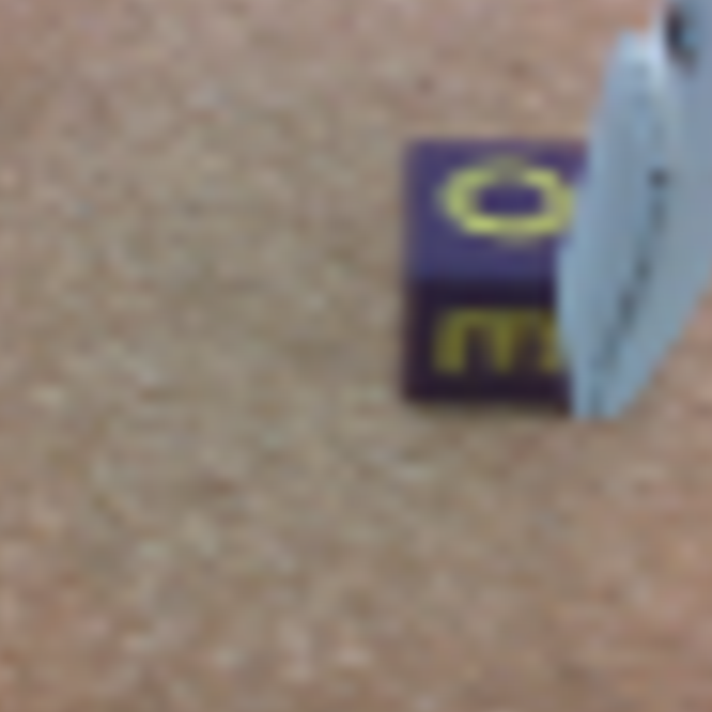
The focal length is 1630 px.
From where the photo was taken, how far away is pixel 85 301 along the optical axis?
0.312 meters

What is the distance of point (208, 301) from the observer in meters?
0.313

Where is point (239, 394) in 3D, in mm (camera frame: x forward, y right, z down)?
(297, -21, 7)

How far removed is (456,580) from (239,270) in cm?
8.2

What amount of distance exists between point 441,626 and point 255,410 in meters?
0.056

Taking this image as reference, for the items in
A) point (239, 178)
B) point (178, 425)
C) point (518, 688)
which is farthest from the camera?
point (239, 178)

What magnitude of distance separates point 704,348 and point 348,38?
0.116 m

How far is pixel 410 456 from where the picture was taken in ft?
0.946

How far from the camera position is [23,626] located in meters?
0.263

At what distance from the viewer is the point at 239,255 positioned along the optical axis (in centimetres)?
32.2

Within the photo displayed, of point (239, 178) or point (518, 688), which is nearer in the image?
point (518, 688)

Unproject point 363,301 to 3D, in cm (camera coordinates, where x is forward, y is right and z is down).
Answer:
(31.4, 0.1, -1.0)

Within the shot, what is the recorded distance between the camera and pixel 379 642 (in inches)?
10.32

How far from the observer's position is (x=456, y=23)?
14.73 inches

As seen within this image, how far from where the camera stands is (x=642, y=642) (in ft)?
0.862

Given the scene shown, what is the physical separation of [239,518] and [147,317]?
5.1 centimetres

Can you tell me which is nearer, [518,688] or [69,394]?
[518,688]

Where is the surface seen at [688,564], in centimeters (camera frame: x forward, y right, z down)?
(27.3, 5.5, 3.4)

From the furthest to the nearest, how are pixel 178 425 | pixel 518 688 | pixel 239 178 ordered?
1. pixel 239 178
2. pixel 178 425
3. pixel 518 688

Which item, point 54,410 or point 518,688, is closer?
point 518,688

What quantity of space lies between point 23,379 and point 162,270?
0.037m

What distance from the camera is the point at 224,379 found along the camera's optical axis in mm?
300

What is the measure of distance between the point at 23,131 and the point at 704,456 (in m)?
0.158
